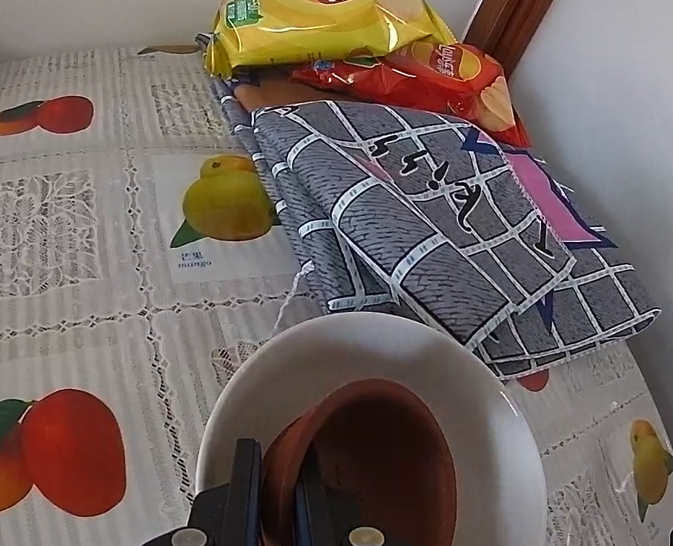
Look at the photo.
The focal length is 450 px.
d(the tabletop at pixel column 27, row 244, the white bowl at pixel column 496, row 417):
9.0 in
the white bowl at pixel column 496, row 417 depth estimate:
6.0 in
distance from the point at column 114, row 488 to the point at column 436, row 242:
6.4 in
